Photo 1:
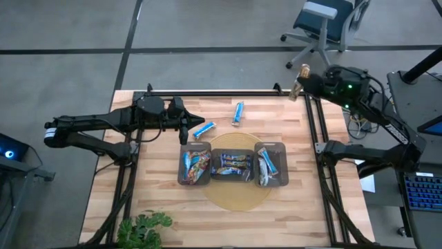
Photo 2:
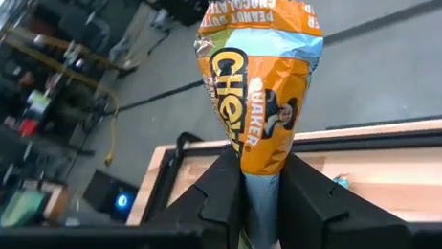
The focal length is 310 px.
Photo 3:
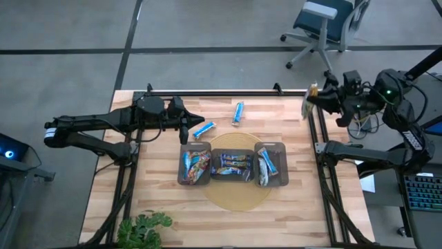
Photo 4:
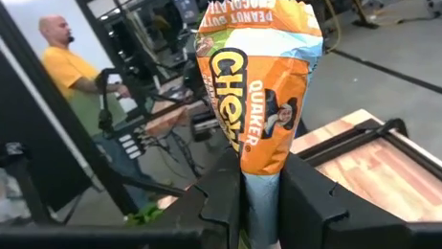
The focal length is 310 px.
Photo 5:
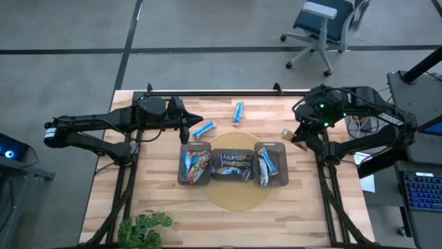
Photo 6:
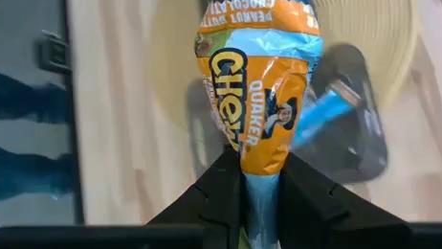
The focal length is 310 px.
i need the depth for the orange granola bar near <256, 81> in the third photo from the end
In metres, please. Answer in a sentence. The orange granola bar near <256, 81> in the third photo from the end lies at roughly 0.08 m from the camera.
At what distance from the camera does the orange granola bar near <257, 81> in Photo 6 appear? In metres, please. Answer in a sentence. The distance between the camera and the orange granola bar near <257, 81> in Photo 6 comes out to 0.08 m.
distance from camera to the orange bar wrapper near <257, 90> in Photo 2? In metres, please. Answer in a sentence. The distance between the lens and the orange bar wrapper near <257, 90> in Photo 2 is 0.08 m.
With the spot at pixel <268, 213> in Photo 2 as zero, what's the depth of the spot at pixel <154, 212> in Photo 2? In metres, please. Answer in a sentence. Along the depth axis, the spot at pixel <154, 212> in Photo 2 lies beyond the spot at pixel <268, 213> in Photo 2 by 0.76 m.
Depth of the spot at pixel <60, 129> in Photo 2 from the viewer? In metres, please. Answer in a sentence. The camera is separated from the spot at pixel <60, 129> in Photo 2 by 4.46 m.
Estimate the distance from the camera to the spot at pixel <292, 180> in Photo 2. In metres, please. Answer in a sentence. The spot at pixel <292, 180> in Photo 2 lies at roughly 0.08 m from the camera.
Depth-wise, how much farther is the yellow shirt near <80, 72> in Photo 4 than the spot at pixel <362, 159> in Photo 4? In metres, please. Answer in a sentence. The distance from the camera to the yellow shirt near <80, 72> in Photo 4 exceeds that to the spot at pixel <362, 159> in Photo 4 by 1.34 m.
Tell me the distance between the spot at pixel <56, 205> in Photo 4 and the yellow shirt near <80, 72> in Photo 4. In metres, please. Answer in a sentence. The distance from the spot at pixel <56, 205> in Photo 4 to the yellow shirt near <80, 72> in Photo 4 is 1.97 m.
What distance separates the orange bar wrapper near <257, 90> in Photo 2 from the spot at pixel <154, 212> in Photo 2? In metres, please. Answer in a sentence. Between the orange bar wrapper near <257, 90> in Photo 2 and the spot at pixel <154, 212> in Photo 2, the distance is 0.83 m.
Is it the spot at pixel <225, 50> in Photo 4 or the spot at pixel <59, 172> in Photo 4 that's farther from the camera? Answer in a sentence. Of the spot at pixel <225, 50> in Photo 4 and the spot at pixel <59, 172> in Photo 4, the one farther from the camera is the spot at pixel <59, 172> in Photo 4.
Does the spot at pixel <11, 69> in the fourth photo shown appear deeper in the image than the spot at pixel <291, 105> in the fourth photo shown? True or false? true
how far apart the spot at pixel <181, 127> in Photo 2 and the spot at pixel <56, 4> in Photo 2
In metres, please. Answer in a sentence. Going straight from the spot at pixel <181, 127> in Photo 2 to the spot at pixel <56, 4> in Photo 2 covers 3.03 m.
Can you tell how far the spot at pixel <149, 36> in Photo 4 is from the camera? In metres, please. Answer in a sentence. The camera sees the spot at pixel <149, 36> in Photo 4 at a depth of 4.51 m.
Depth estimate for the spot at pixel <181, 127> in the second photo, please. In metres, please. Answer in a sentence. The photo places the spot at pixel <181, 127> in the second photo at a depth of 2.83 m.
